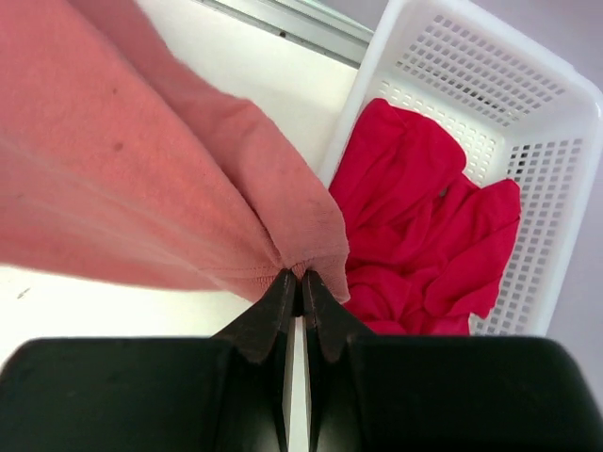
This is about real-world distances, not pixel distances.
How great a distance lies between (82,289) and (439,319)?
0.360 m

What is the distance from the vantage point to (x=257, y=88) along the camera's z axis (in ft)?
1.330

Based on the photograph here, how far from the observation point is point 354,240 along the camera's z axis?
1.275ft

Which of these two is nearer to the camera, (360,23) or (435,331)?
(435,331)

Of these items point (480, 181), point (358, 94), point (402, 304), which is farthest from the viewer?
point (480, 181)

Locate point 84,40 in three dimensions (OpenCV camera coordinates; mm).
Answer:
(-116, -100, 199)

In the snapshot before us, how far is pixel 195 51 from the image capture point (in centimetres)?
39.1

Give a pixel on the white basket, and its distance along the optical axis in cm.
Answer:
(527, 104), 41.7 cm

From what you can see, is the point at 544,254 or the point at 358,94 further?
the point at 544,254

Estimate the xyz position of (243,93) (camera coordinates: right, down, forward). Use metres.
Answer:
(-0.059, -0.142, 0.402)

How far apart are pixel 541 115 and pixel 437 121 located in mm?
112

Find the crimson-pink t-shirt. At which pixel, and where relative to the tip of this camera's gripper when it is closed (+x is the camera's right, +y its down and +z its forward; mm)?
(424,235), offset (134, -9, 245)

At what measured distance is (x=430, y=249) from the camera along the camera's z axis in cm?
39.7

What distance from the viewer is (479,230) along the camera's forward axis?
40.7 cm

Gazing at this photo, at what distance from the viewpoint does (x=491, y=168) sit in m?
0.464

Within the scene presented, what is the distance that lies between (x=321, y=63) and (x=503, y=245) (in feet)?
0.932

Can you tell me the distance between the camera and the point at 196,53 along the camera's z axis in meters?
0.391

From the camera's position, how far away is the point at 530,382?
3.0 cm

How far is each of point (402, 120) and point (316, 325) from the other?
0.384 metres
